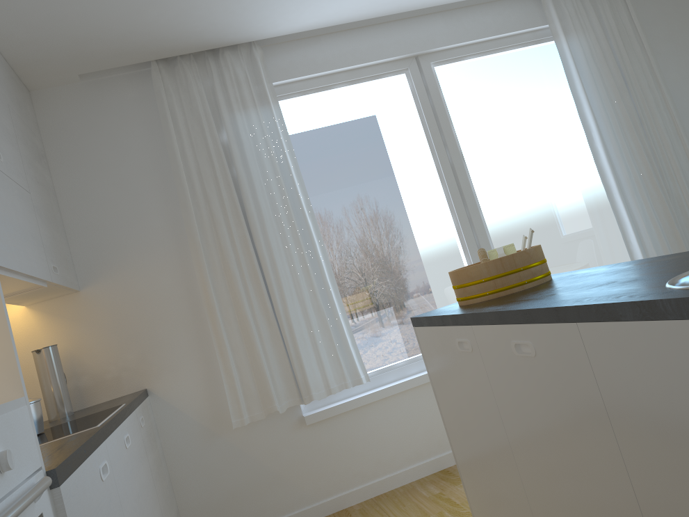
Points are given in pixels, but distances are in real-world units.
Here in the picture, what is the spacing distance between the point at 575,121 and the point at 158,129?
2755mm

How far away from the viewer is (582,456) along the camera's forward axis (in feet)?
5.24

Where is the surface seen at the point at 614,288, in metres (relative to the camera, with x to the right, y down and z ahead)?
(0.66, 0.07, 1.52)

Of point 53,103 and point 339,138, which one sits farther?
point 339,138

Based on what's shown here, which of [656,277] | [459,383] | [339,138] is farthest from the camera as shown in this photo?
[339,138]

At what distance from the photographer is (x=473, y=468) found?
2.39 meters

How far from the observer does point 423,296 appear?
3.81m

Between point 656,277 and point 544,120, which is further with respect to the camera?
point 544,120

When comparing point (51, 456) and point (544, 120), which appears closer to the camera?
point (51, 456)

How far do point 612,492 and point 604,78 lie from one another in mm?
3315

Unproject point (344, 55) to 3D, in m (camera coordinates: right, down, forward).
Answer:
(0.00, -1.27, 3.79)

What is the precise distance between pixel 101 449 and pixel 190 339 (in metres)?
1.52

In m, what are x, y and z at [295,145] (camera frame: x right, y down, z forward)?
(-0.30, -0.69, 3.75)

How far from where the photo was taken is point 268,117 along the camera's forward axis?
3.61 metres

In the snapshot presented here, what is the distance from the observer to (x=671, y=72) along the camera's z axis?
4295mm

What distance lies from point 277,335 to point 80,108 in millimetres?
1687

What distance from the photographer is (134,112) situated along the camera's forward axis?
3481 mm

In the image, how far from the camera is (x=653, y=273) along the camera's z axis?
1.57m

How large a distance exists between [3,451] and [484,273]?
1644 millimetres

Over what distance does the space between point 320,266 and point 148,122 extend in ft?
4.23

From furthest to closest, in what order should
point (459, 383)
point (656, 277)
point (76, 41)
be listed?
1. point (76, 41)
2. point (459, 383)
3. point (656, 277)

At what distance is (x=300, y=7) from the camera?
3.33 metres

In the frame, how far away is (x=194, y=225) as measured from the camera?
3.40m
